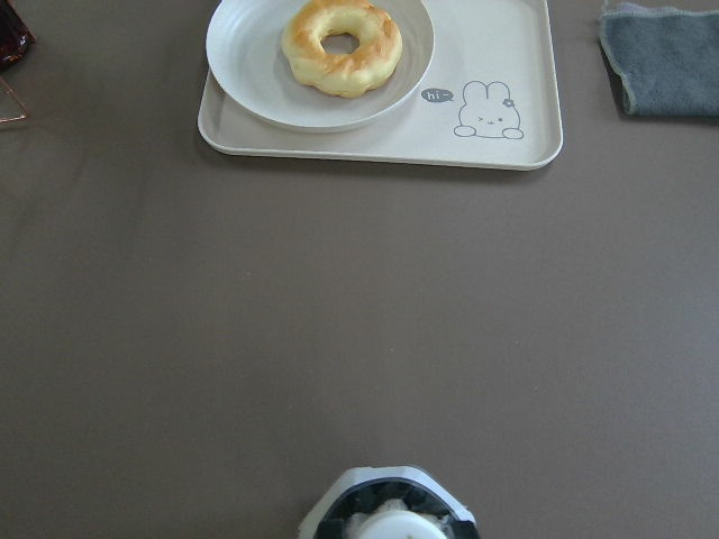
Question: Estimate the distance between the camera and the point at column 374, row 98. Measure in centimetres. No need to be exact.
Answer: 45

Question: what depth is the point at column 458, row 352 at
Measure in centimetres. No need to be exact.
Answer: 38

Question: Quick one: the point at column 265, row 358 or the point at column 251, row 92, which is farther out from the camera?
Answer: point at column 251, row 92

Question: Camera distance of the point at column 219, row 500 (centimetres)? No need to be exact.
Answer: 34

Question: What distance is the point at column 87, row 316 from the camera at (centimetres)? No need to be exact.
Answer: 38

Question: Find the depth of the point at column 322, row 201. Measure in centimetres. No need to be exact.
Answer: 42

